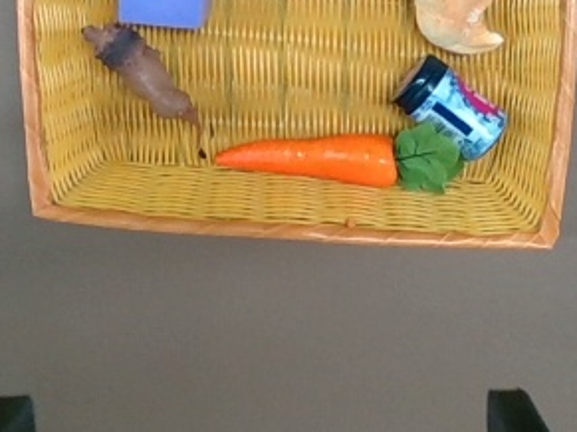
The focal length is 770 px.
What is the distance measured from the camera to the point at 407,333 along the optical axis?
2.154 ft

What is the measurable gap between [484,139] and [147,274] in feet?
0.97

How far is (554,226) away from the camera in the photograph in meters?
0.57

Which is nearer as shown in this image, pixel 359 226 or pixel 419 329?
pixel 359 226

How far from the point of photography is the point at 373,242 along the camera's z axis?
57.6 cm

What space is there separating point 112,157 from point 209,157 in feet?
0.26

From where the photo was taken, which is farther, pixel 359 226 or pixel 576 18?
pixel 359 226

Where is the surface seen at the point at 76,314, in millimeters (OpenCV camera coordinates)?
(-178, 81, 667)

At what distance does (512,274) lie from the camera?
638 mm

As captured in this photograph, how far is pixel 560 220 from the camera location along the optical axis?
623mm

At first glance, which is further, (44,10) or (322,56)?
(322,56)

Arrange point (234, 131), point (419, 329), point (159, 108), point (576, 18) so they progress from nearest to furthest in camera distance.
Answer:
point (576, 18) → point (159, 108) → point (234, 131) → point (419, 329)

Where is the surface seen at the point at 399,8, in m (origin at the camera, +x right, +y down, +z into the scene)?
(0.086, -0.161, 0.581)

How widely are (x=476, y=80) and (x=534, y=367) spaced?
0.825 feet

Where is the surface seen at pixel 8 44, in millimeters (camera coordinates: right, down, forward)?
(-224, -137, 608)

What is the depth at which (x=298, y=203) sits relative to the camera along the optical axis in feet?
1.94

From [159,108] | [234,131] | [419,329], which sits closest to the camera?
[159,108]

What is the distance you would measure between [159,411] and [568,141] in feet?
1.34

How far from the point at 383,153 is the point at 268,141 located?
9.2 cm

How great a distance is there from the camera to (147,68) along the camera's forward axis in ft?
1.83

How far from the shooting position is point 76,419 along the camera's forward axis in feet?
2.27

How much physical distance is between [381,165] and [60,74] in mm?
251

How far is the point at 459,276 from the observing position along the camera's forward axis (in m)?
0.64
